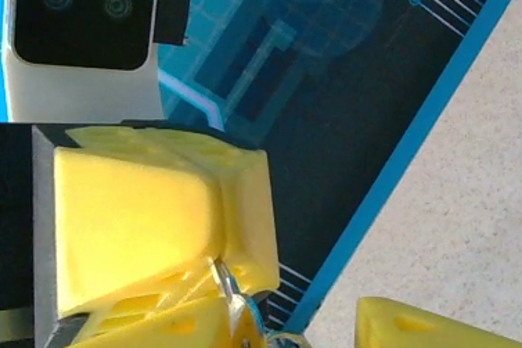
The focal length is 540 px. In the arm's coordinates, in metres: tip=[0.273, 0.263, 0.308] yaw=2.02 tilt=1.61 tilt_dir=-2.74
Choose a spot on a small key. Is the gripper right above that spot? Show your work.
Small key: pixel (244, 329)
Spot straight below the gripper: (292, 323)
Gap right in the image ≈ -0.003 m
Gap up in the image ≈ -0.003 m
Image right, in the arm's axes = (cos(yaw), sin(yaw)) = (cos(2.02), sin(2.02)) = (-0.434, 0.901)
Image up, in the arm's axes = (-sin(yaw), cos(yaw)) = (-0.901, -0.434)
Move = gap right × image right + gap up × image up = -0.003 × (-0.434, 0.901) + (-0.003) × (-0.901, -0.434) = (0.004, -0.001) m
New position = tip + move = (0.273, 0.263) + (0.004, -0.001) = (0.277, 0.262) m
Length of the move = √(0.004² + (-0.001)²) = 0.004 m
Lined up (within 0.02 m)? 0.004 < 0.02, so yes
